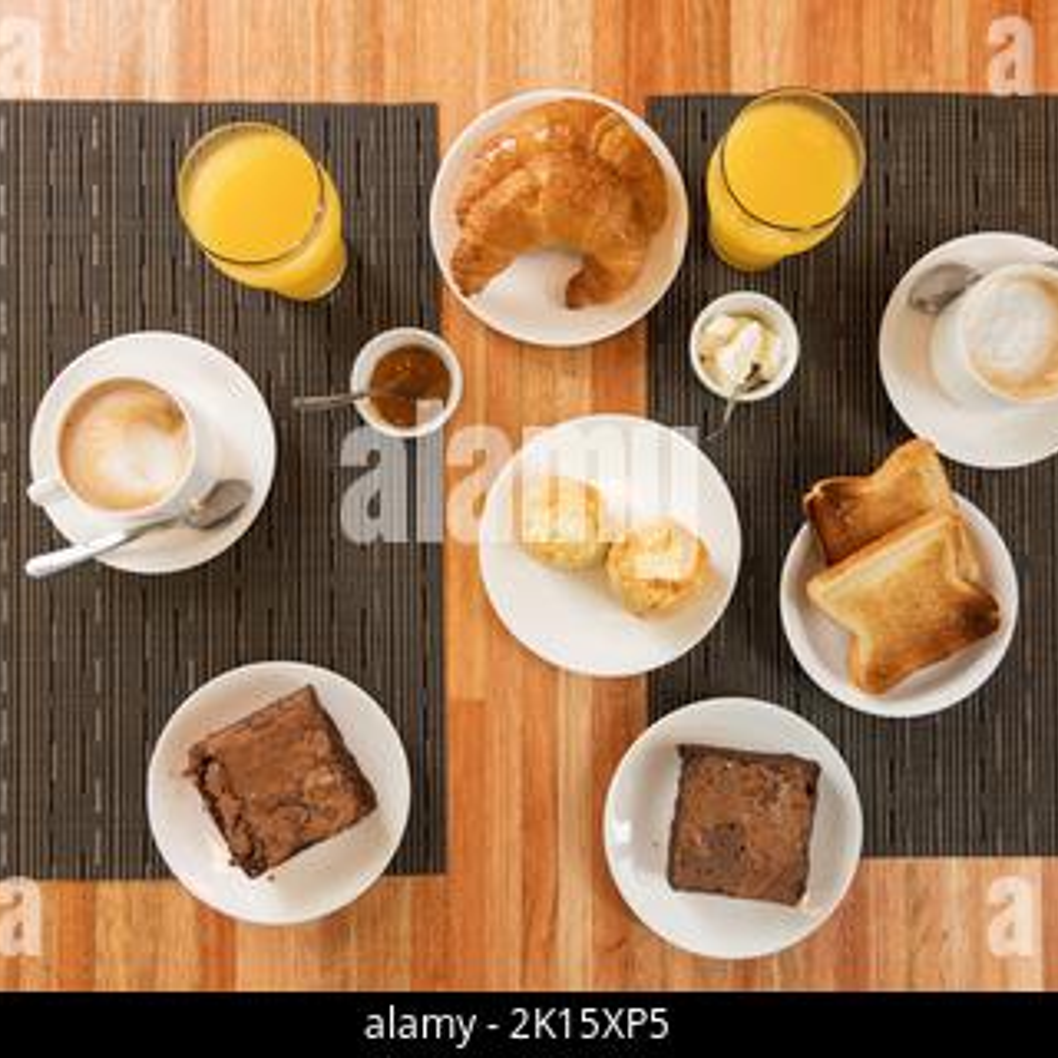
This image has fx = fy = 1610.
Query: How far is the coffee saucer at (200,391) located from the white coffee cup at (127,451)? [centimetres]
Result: 6.3 centimetres
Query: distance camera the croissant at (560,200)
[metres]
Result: 0.871 metres
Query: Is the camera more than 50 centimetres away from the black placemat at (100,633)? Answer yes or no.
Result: yes
